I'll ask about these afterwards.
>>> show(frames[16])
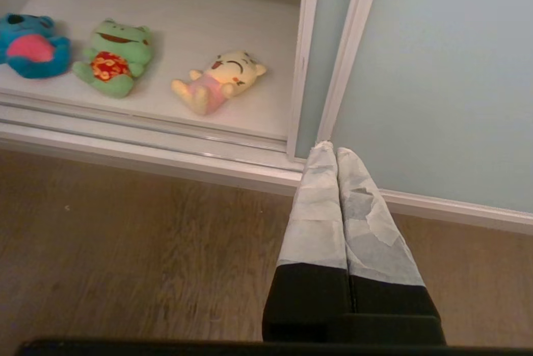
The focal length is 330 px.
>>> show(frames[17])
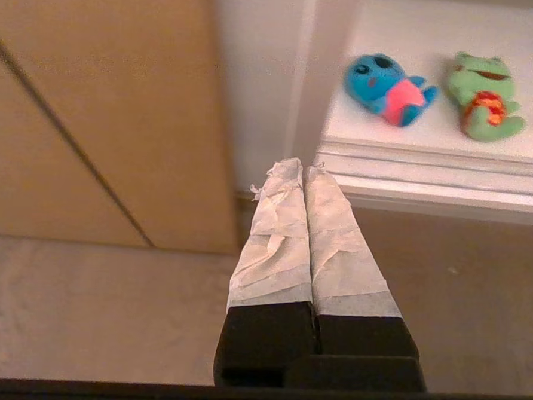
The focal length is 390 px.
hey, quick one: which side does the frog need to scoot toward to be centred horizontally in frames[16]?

right

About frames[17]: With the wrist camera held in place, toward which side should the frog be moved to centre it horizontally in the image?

left

